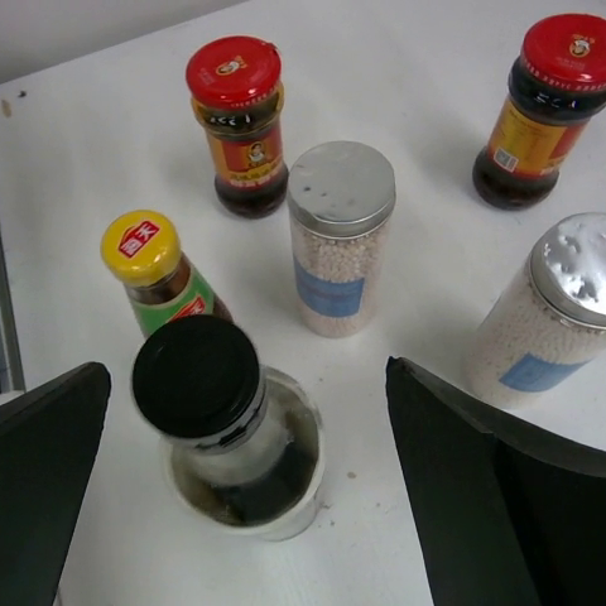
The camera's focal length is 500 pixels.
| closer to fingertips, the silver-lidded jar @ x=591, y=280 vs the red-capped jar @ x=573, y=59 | The silver-lidded jar |
